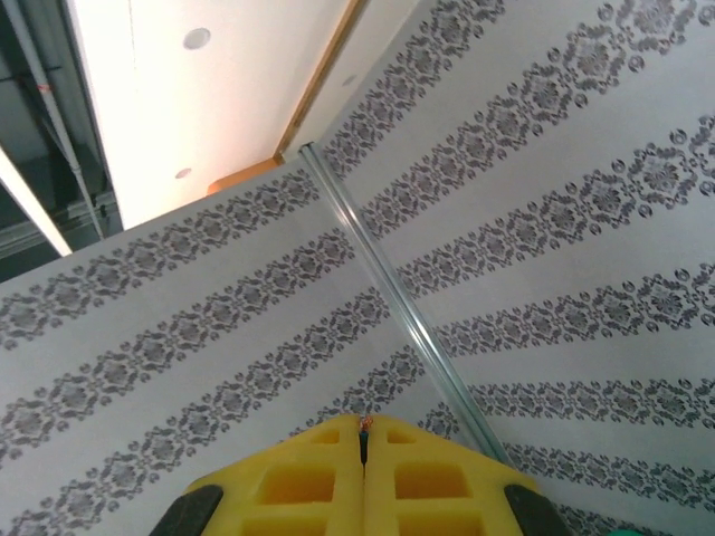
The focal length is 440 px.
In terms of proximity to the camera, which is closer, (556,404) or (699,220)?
(699,220)

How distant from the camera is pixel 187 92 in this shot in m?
2.394

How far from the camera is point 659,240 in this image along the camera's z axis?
46.2 centimetres

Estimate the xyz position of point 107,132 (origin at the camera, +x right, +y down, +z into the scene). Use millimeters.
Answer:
(-1351, -760, 2354)

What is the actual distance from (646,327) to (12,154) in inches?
163.87

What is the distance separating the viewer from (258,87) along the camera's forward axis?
109.16 inches

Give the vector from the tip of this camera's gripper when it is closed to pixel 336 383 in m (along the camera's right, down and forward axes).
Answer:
(-0.038, 0.165, 0.700)

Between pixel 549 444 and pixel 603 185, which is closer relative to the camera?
pixel 603 185

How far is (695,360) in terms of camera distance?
493 mm

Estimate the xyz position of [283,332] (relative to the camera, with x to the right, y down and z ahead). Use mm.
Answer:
(-131, 104, 773)

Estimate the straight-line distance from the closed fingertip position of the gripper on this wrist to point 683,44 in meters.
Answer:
0.459

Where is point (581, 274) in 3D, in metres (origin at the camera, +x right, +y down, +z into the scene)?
(0.284, 0.002, 0.554)

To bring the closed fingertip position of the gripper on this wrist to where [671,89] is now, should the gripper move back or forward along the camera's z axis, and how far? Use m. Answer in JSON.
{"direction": "forward", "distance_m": 0.301}

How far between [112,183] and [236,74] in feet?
3.736

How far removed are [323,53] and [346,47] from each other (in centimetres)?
16.5

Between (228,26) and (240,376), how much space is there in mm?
2005

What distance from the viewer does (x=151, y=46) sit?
195.6cm

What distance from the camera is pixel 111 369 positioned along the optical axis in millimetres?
650

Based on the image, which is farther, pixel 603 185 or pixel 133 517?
pixel 133 517

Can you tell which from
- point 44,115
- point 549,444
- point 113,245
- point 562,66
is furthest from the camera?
point 44,115

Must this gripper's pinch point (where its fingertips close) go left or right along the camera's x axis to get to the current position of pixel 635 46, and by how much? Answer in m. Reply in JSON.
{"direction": "right", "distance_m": 0.255}

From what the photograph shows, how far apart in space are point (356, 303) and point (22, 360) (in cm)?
52.7

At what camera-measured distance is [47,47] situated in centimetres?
260.4

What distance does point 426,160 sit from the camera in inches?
26.14

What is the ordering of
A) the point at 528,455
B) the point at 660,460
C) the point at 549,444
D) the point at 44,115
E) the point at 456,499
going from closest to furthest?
the point at 456,499 < the point at 660,460 < the point at 549,444 < the point at 528,455 < the point at 44,115

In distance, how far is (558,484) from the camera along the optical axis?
0.791m

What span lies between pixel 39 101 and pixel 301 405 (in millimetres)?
3343
